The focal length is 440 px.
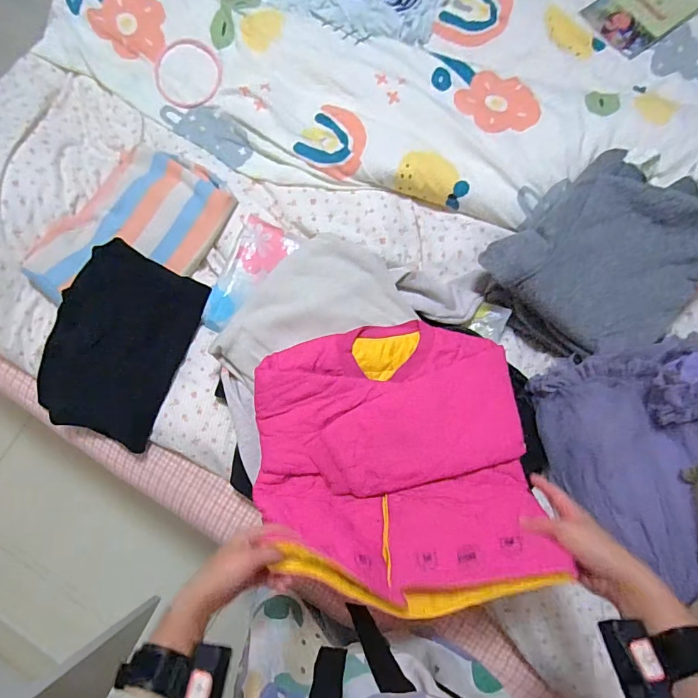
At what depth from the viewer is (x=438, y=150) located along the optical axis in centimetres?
83.5

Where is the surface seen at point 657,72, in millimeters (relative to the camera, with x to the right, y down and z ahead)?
(576, -511, 979)

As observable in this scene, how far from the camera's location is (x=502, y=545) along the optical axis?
1.602 feet

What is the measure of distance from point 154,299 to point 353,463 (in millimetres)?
438

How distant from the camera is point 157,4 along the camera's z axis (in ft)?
2.898

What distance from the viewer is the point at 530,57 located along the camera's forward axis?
97.8 cm

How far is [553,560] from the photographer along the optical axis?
0.456 meters

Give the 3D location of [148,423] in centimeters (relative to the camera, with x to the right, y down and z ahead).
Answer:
(-35.0, 13.4, 72.5)

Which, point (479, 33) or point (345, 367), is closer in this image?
point (345, 367)

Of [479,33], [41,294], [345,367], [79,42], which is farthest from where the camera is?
[479,33]

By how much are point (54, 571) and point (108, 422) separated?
849 millimetres

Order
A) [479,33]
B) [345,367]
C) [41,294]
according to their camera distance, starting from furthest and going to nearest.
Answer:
[479,33]
[41,294]
[345,367]

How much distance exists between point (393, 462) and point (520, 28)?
0.898 metres

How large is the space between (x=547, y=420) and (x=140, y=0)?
1.041 metres

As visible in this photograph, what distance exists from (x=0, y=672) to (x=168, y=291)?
3.448ft

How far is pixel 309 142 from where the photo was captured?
0.819 meters

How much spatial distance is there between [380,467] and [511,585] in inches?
8.73

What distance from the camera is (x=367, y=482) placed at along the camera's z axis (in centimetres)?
61.7

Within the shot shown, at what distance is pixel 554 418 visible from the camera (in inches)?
28.00

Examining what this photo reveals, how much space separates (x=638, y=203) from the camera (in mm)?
730

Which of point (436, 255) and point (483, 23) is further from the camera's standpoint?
point (483, 23)

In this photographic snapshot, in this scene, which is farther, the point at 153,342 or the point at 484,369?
the point at 153,342

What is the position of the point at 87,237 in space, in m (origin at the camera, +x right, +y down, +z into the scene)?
(-0.459, -0.188, 0.761)
